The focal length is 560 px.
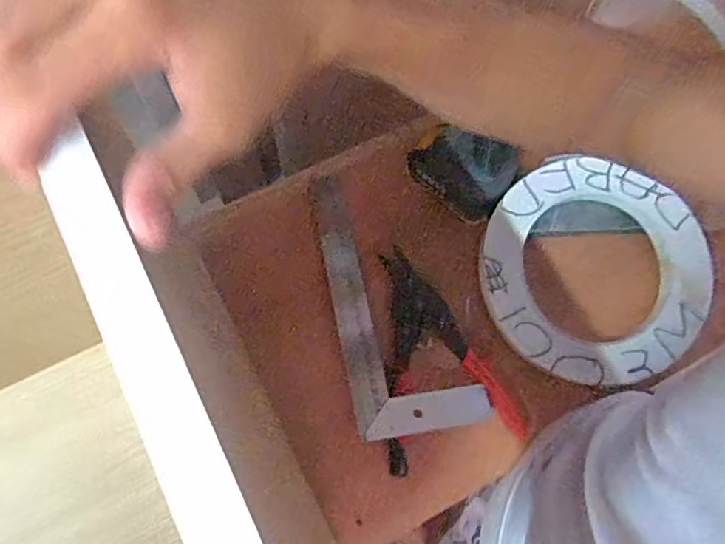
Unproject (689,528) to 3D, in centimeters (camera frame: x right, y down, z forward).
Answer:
(14.9, 11.7, 26.1)

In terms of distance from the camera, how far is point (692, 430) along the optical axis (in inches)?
11.12

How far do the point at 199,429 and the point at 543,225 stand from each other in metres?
0.538

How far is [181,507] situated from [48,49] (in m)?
0.165

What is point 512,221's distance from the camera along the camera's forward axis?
62.6 centimetres

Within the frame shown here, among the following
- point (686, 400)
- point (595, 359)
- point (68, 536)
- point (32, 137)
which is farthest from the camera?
point (595, 359)

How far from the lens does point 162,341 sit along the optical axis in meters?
0.201

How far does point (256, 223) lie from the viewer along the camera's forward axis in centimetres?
63.3

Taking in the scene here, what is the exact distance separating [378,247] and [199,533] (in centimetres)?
47.1

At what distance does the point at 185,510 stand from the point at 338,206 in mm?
483

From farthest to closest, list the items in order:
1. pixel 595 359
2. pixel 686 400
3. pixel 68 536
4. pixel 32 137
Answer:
pixel 595 359 > pixel 68 536 > pixel 686 400 > pixel 32 137

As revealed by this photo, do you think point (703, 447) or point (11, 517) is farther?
point (11, 517)

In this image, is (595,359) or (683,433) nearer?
(683,433)

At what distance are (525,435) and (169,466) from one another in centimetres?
47.3

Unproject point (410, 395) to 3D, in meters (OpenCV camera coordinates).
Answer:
(0.048, 0.123, 0.563)

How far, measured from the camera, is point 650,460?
0.318m

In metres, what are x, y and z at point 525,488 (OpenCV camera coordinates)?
(0.149, 0.198, 0.519)

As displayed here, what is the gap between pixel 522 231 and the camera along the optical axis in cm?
62.6

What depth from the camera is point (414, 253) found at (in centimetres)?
63.7

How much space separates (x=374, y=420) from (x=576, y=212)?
1.103 ft

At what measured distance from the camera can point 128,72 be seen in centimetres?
20.5

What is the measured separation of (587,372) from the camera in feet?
1.948

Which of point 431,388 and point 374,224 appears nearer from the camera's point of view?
point 431,388
